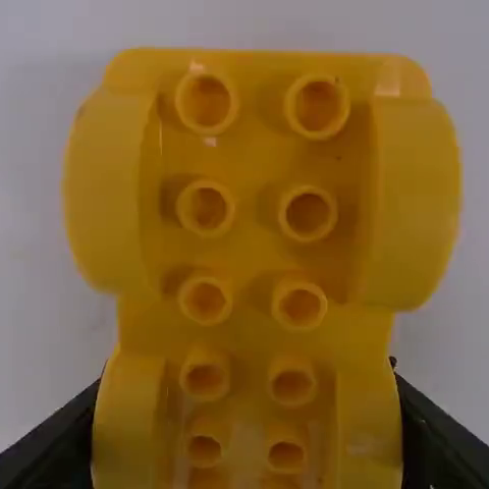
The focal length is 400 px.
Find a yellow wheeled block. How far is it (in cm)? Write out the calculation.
Location: (262, 183)
Edge pixels: (79, 268), (445, 268)
Size in pixels = 445 - 79 = 366 px
Real size ≈ 5.8 cm
Depth = focal length · real size / size in pixels = 400 · 5.8 / 366 = 6.3 cm
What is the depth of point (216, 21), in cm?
9.4
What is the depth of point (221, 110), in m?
0.063
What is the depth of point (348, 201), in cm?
6.6
